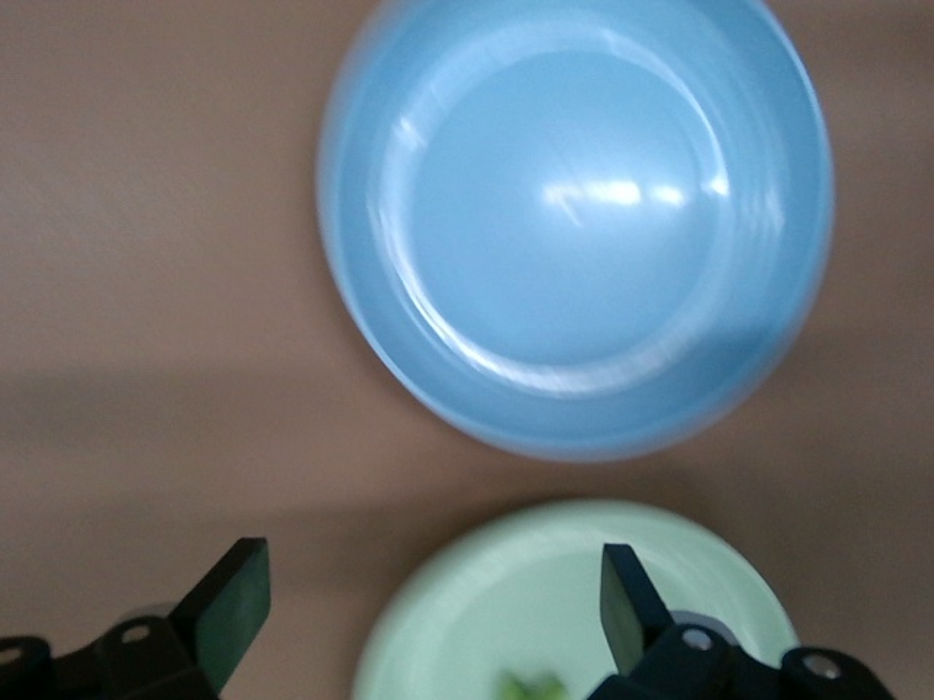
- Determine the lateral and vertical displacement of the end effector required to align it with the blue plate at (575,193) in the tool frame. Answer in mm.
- Right 53 mm, up 123 mm
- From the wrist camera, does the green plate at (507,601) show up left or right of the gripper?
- Right
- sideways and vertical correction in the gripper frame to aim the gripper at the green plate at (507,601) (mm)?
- Right 26 mm, down 56 mm
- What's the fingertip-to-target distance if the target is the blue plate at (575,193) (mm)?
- Around 155 mm
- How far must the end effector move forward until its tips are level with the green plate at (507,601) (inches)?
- Around 3.3 in
